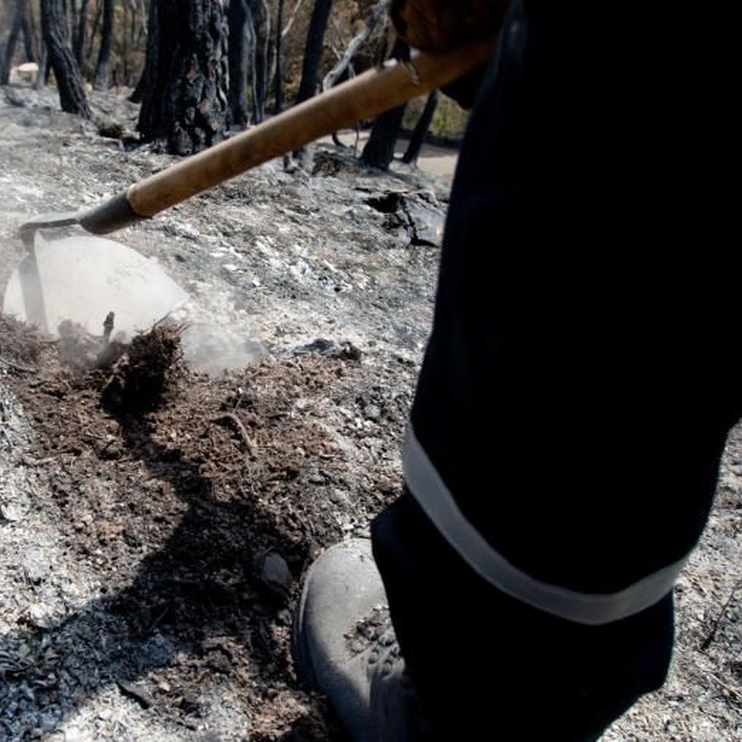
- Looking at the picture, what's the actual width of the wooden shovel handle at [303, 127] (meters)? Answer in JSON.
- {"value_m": 0.040}
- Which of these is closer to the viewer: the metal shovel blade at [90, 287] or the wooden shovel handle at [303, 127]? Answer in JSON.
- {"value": "wooden shovel handle"}
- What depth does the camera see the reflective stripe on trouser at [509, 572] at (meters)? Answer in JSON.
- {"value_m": 0.615}
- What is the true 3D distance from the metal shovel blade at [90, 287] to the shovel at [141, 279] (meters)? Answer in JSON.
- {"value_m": 0.078}
